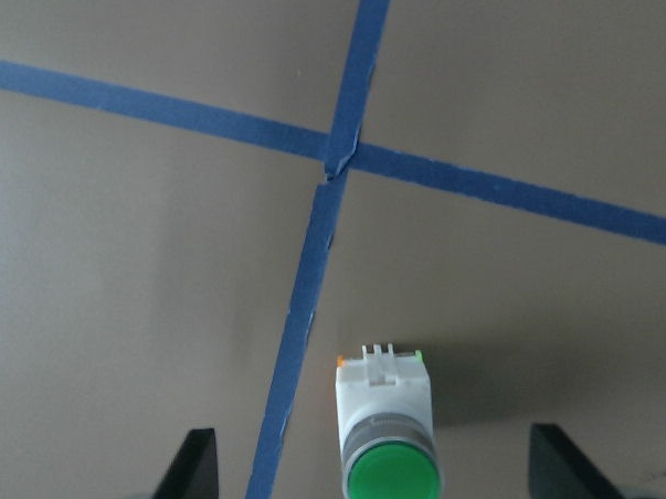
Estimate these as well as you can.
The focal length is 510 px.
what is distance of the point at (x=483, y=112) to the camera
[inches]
7.0 inches.
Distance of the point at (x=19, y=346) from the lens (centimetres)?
19.5 centimetres.
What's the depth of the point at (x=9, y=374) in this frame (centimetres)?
19.6 centimetres.
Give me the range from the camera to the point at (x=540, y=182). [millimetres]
181 millimetres.
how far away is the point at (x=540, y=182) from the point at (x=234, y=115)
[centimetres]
11.1 centimetres.
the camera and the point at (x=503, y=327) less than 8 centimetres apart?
No.
